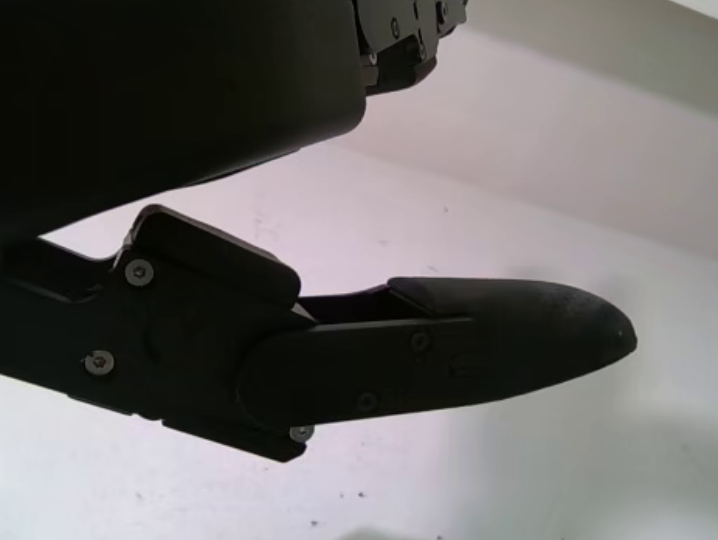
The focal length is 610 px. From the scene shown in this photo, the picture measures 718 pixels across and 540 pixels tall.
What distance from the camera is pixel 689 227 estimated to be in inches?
23.30

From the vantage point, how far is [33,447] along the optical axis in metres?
0.241

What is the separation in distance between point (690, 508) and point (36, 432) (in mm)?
333

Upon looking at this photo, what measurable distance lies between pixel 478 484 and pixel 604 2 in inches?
14.98

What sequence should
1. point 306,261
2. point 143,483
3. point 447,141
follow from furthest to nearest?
point 447,141, point 306,261, point 143,483

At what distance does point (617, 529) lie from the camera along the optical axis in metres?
0.314

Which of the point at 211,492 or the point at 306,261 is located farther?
the point at 306,261

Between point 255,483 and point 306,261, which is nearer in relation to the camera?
point 255,483

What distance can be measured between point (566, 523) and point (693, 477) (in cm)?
10.1

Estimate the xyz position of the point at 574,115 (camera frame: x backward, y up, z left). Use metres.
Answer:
(-0.538, 0.134, -0.186)

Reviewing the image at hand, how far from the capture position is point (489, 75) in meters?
0.519

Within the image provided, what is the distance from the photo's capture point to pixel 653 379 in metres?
0.408

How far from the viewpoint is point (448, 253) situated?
443 millimetres

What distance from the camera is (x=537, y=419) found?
0.349m

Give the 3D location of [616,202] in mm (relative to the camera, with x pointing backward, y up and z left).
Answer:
(-586, 64, -240)

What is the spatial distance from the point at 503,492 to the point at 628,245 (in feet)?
1.012

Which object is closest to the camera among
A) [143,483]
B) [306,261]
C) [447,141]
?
[143,483]

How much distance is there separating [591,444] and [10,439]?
295 millimetres

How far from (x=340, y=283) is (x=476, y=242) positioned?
13.3cm

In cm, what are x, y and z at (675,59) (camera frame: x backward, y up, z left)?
(-50.4, 17.0, -25.5)

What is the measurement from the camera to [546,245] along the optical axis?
0.494 m

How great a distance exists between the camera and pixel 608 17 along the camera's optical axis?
48.5 cm
